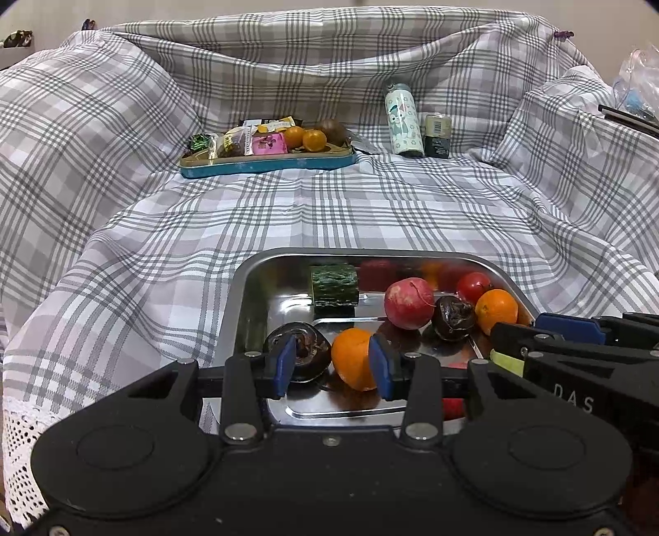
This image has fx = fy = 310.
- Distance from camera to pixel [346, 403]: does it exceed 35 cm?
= No
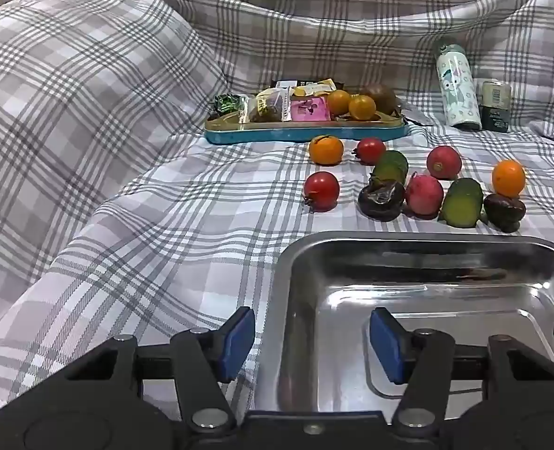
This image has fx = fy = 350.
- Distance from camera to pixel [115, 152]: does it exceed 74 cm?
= No
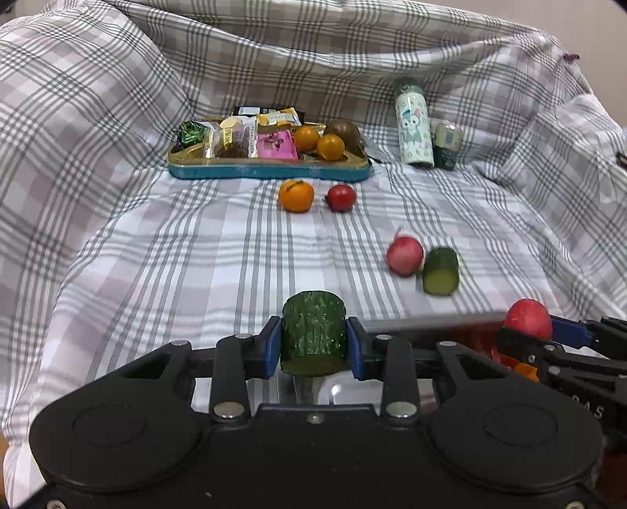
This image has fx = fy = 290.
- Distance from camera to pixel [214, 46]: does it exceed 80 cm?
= No
